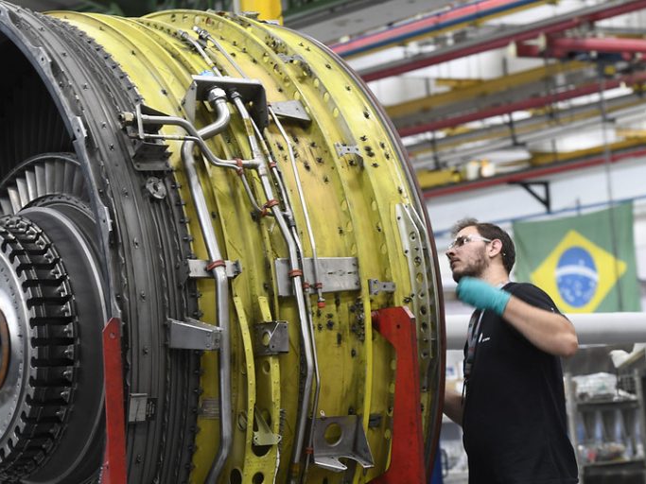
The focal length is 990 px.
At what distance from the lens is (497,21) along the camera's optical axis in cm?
1207

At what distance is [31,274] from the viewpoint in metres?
2.82

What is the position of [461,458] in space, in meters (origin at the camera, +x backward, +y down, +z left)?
(-9.18, 2.01, -1.29)

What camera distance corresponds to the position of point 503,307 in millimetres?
3121

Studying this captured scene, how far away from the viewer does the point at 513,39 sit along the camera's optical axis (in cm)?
1134

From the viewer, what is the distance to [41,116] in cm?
363

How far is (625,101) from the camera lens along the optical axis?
16.3 meters

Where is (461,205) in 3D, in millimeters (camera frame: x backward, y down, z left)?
(-19739, -730, -2767)

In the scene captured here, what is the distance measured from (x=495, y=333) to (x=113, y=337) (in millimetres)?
1378

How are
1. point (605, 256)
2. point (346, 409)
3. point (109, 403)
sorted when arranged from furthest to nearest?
1. point (605, 256)
2. point (346, 409)
3. point (109, 403)

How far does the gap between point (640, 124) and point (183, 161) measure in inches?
675

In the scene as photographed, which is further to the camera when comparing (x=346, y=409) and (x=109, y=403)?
(x=346, y=409)

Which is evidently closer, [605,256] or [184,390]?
[184,390]

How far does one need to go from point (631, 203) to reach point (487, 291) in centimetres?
1150

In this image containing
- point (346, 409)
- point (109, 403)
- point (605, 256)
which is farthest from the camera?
point (605, 256)

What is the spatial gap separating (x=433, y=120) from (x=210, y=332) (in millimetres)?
13285

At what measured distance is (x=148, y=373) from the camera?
2.67 m

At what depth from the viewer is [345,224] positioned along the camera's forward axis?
307 cm

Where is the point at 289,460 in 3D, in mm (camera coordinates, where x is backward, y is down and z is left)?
(-2917, 647, 98)

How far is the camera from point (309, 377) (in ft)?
9.26

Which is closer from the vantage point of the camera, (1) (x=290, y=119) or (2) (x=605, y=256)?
(1) (x=290, y=119)

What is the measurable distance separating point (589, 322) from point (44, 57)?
2985 mm

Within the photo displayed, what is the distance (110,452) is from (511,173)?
52.6 ft
